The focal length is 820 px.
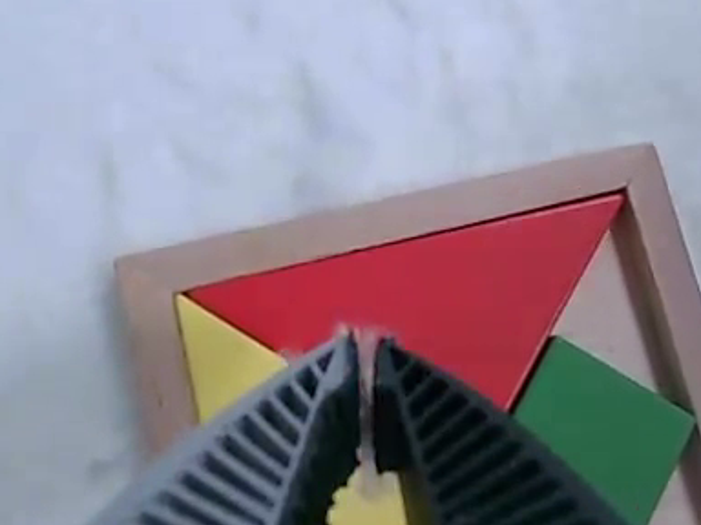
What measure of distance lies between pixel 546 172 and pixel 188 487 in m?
0.105

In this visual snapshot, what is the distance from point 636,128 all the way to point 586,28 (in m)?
0.026

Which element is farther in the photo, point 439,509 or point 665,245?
point 665,245

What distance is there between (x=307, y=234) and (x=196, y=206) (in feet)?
0.083

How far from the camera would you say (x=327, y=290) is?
0.163m

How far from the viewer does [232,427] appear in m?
0.105

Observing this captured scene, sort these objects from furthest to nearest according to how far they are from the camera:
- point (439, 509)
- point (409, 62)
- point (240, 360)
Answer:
point (409, 62) > point (240, 360) > point (439, 509)

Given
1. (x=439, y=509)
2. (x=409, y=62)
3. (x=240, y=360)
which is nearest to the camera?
(x=439, y=509)

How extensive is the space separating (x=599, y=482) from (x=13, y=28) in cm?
15.1

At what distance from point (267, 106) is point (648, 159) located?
0.273 feet

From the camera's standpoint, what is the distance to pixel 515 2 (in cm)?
18.6

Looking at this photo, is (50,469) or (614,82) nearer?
(50,469)

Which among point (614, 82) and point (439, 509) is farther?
point (614, 82)

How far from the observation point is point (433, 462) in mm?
101

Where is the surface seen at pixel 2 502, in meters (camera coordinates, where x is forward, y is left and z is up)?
(0.161, 0.064, -0.044)

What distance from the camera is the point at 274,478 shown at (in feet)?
0.326

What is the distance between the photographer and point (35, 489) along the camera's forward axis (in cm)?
16.2

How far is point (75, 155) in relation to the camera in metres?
0.173

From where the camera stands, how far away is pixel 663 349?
17.0 cm

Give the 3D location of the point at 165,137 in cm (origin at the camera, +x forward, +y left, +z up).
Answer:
(17.5, 3.9, 2.6)

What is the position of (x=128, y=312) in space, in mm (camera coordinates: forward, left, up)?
(161, 42, -9)

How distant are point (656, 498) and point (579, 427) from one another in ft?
0.066

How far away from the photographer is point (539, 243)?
6.61 inches
